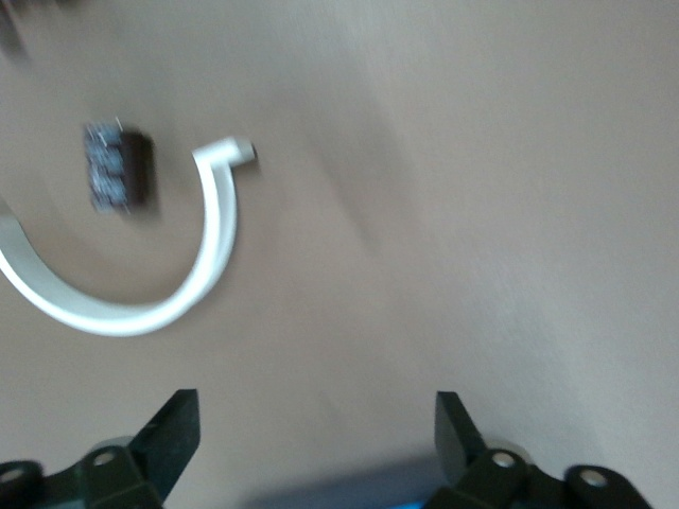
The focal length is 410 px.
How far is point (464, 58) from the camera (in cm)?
21.6
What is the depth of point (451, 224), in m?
0.239
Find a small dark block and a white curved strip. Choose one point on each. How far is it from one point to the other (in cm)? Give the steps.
Small dark block: at (116, 168), depth ≈ 22.8 cm
White curved strip: at (170, 309), depth ≈ 25.2 cm
Difference across the image ≈ 8.4 cm
Depth difference = 25.2 - 22.8 = 2.4 cm
Straight-line distance = sqrt(difference across the image^2 + depth difference^2) = sqrt(8.4^2 + 2.4^2) = 8.7 cm
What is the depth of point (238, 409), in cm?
29.3
